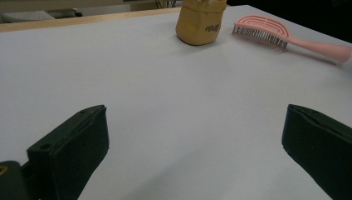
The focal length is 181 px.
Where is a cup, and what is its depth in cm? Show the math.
Position in the image: (201, 22)
Edge pixels: (179, 15), (220, 25)
Apparent size = √((220 - 179)² + (25 - 15)²) = 42 px
True size ≈ 7.7 cm
Depth = focal length · true size / apparent size = 181 · 7.7 / 42 = 33.2 cm
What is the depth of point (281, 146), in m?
0.185
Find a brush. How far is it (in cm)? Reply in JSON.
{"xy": [266, 28], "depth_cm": 36.7}
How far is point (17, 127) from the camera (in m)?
0.163
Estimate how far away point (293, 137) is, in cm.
8.5
